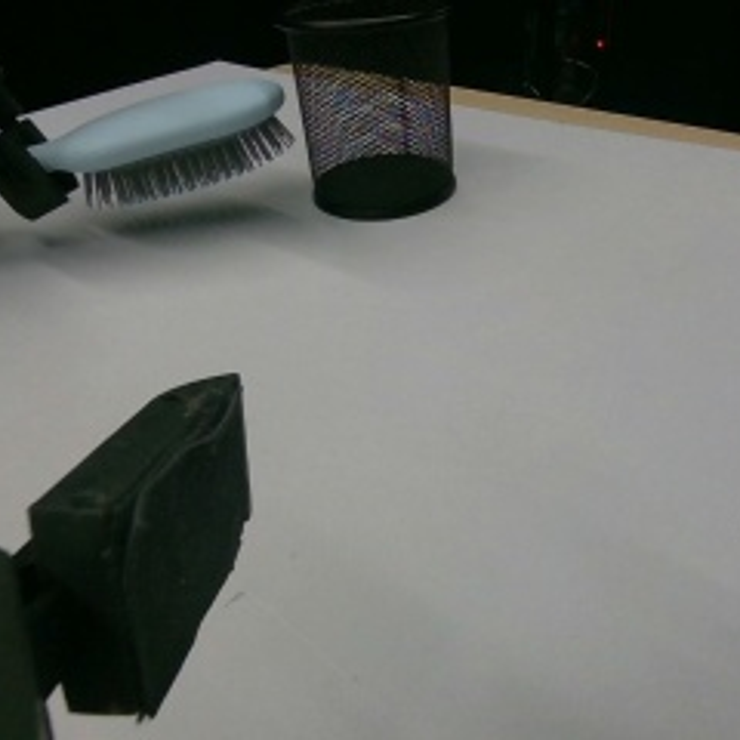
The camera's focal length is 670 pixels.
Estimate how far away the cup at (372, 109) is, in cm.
34.2
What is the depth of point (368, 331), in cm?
27.9
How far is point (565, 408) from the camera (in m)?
0.23
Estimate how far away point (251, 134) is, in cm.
35.5
